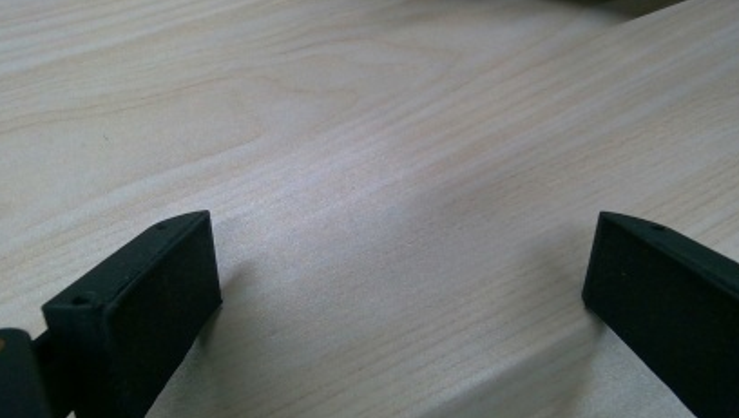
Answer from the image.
does point x=218, y=176 sit closer to the lens than point x=535, y=350 does
Return a boolean.
false
I'd like the distance from the camera to point x=73, y=227. In centimetres, please.
14.0
In this picture, how far from the camera is point x=669, y=321, in centimetres?
7.6
What is the distance between the camera and point x=301, y=209, in centimetres?
14.2
Find the distance between point x=421, y=370 and the camera. In centimetres, please.
12.1
